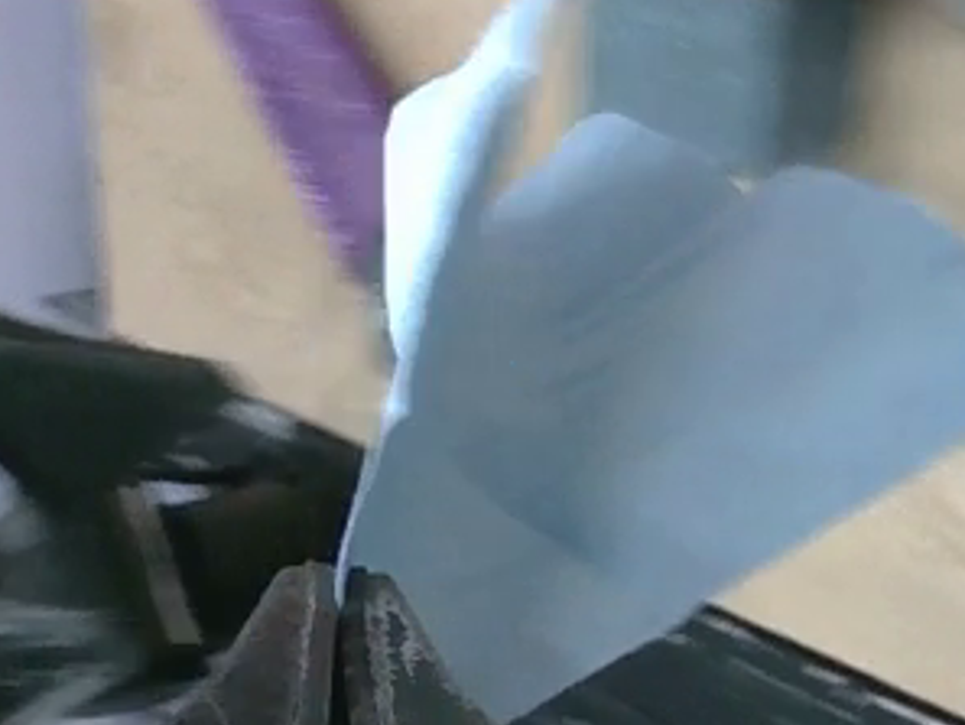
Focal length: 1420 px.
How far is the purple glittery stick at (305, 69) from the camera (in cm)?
49.8
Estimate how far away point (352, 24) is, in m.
0.505
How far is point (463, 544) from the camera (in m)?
0.156
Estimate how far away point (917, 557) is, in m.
0.343
